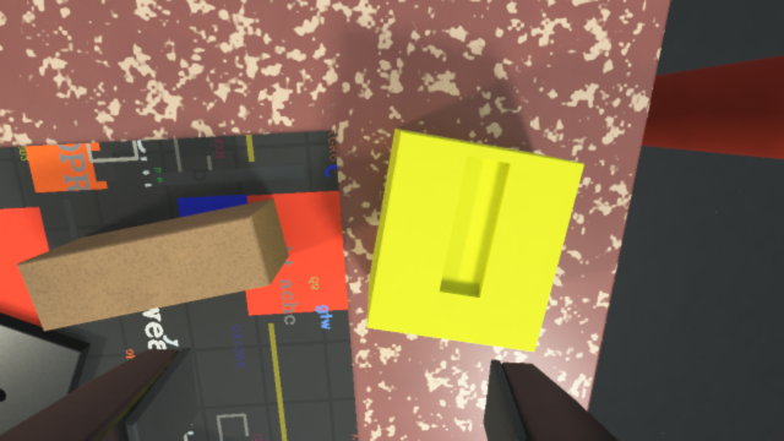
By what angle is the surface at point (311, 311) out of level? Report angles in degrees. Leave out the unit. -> 0
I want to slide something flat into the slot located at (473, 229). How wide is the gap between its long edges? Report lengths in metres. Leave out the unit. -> 0.02
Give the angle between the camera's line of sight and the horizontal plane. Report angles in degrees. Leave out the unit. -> 77
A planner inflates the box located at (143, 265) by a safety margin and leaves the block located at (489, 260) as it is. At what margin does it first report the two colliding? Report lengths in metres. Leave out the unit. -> 0.05
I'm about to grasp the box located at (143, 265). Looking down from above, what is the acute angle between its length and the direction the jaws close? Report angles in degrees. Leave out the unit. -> 13
